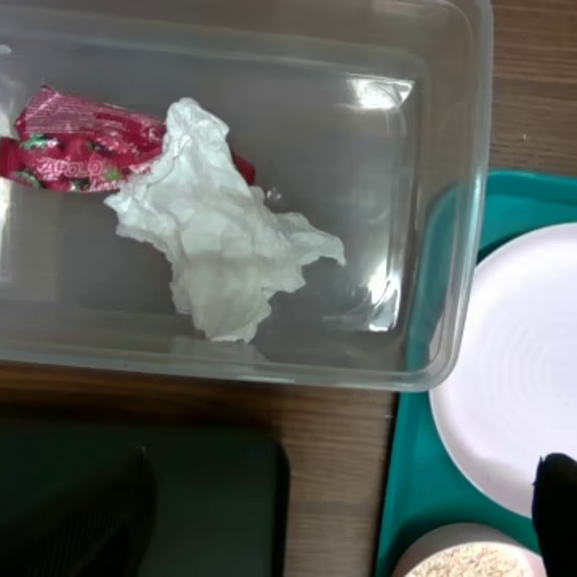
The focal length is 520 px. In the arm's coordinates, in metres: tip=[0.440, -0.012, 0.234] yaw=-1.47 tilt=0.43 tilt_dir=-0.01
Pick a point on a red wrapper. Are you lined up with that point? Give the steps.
Red wrapper: pixel (87, 143)
Where the gripper would land: (326, 333)
Gap right in the image ≈ -0.128 m
Gap up in the image ≈ 0.104 m
Image right, in the arm's axes = (cos(yaw), sin(yaw)) = (cos(-1.47), sin(-1.47)) = (0.101, -0.995)
Image up, in the arm's axes = (-sin(yaw), cos(yaw)) = (0.995, 0.101)
Move = gap right × image right + gap up × image up = -0.128 × (0.101, -0.995) + 0.104 × (0.995, 0.101) = (0.091, 0.138) m
Target = tip + move = (0.440, -0.012) + (0.091, 0.138) = (0.531, 0.126) m
Distance to move = √(0.091² + 0.138²) = 0.165 m
Lined up (within 0.02 m)? 0.165 ≥ 0.02, so no
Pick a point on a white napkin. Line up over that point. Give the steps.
White napkin: pixel (238, 247)
Where the gripper would land: (326, 333)
Gap right in the image ≈ -0.049 m
Gap up in the image ≈ 0.051 m
Image right, in the arm's axes = (cos(yaw), sin(yaw)) = (cos(-1.47), sin(-1.47)) = (0.101, -0.995)
Image up, in the arm's axes = (-sin(yaw), cos(yaw)) = (0.995, 0.101)
Move = gap right × image right + gap up × image up = -0.049 × (0.101, -0.995) + 0.051 × (0.995, 0.101) = (0.046, 0.054) m
Target = tip + move = (0.440, -0.012) + (0.046, 0.054) = (0.486, 0.042) m
Distance to move = √(0.046² + 0.054²) = 0.071 m
Already lined up (within 0.02 m)? 0.071 ≥ 0.02, so no
